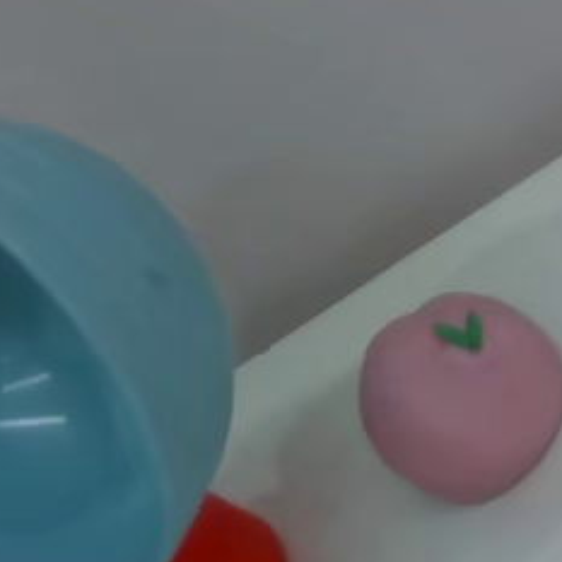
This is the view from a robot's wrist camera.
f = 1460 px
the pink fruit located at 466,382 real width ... 6.6cm
